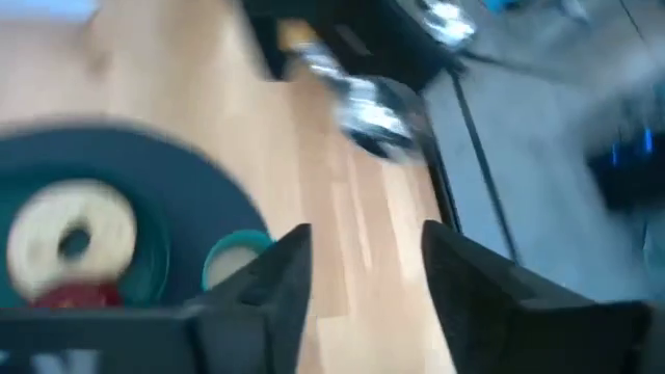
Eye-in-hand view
TCP correction for the teal plate located at (141, 282) (centimetres) = 20.5 to the left, 15.7 down
estimated depth of the teal plate located at (141, 282) (centimetres) = 34.3
